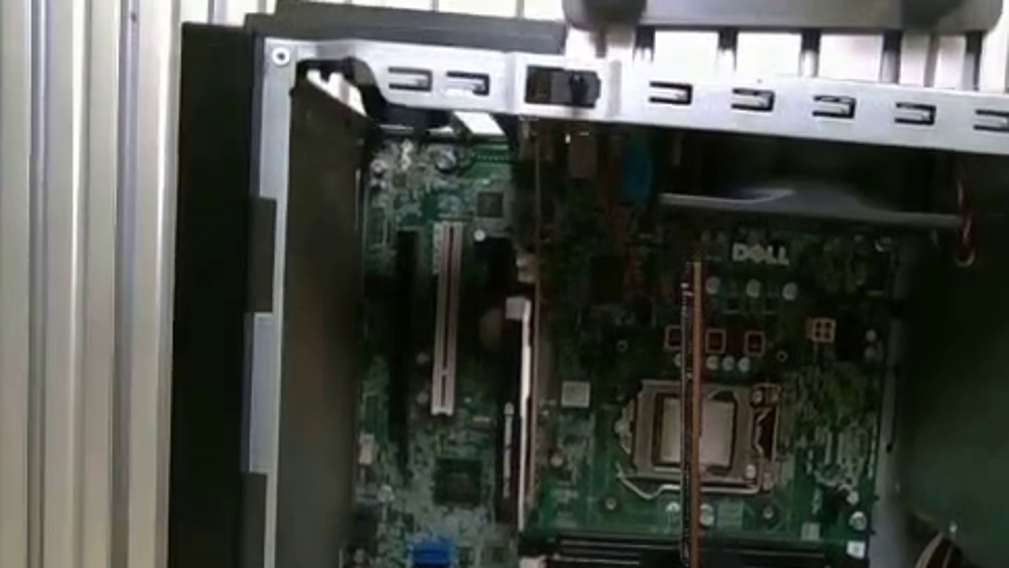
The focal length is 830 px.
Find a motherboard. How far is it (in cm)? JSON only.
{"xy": [527, 263], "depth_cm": 31.6}
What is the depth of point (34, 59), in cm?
37.4
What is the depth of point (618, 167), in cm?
36.1
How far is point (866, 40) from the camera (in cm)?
38.6
